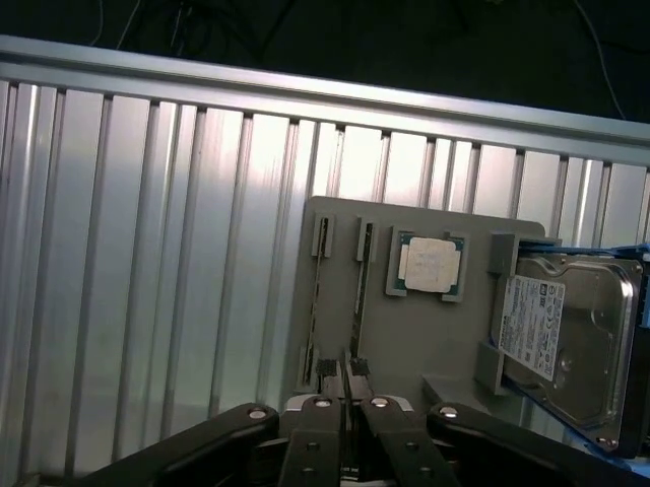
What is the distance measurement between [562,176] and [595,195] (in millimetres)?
34

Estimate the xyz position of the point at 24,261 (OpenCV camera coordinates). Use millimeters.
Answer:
(-256, 11, 338)

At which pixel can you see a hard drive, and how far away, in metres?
(563, 330), 0.242 metres

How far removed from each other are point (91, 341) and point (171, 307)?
0.074m

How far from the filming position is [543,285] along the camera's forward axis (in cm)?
26.7

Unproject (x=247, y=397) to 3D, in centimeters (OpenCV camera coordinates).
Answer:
(-6.6, 12.9, 34.4)

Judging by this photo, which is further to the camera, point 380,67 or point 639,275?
point 380,67

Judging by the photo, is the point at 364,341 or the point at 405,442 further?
the point at 364,341

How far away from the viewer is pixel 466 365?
0.342 metres

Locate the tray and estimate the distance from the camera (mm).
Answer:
[415, 340], 340 mm

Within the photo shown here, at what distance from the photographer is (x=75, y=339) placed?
34.0 cm

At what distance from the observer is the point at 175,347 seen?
13.45 inches

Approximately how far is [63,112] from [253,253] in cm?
20.2

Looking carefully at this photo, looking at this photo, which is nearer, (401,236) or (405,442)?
(405,442)

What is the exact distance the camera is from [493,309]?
1.121ft

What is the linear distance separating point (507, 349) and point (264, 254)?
0.208 metres

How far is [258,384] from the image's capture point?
1.130ft

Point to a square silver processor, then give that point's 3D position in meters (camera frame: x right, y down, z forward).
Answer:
(429, 264), at (0.086, 0.013, 0.326)

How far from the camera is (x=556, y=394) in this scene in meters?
0.242

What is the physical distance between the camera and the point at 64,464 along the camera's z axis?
0.343 metres
